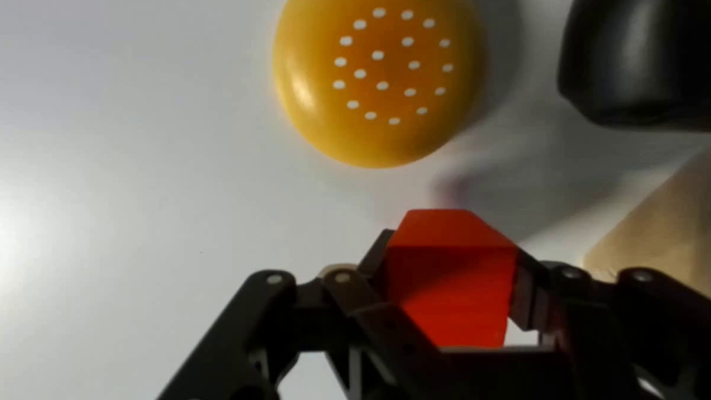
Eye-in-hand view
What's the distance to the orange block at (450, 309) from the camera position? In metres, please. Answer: ~0.148 metres
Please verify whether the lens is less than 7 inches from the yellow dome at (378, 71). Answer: Yep
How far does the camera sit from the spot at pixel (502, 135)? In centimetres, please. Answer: ~16.6 centimetres
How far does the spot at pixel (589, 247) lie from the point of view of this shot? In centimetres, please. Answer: ~19.4 centimetres
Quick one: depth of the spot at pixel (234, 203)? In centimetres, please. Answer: ~17.6 centimetres
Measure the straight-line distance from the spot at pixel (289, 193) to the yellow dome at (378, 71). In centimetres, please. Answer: ~6.6 centimetres
